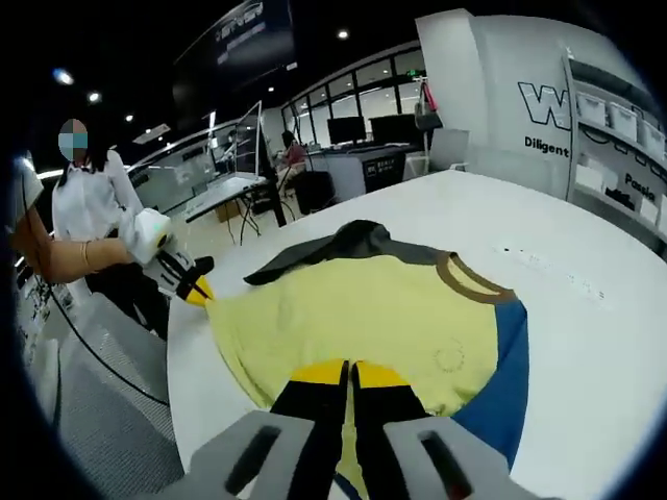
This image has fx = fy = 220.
- Is point 276,116 in excess of 1000 cm from the lens?
- No
- Would you say the brown collar at 469,281 lies more than 55 cm from where the camera is?
- No
- Given the blue panel at 500,385 and point 250,181, return the one farther from the camera. Use a full sentence.
- Between point 250,181 and the blue panel at 500,385, the one that lies farther from the camera is point 250,181.
- From the brown collar at 469,281, how far is the blue panel at 500,385? Use a full sentence.
- The segment joining the brown collar at 469,281 and the blue panel at 500,385 has a length of 16.7 cm.
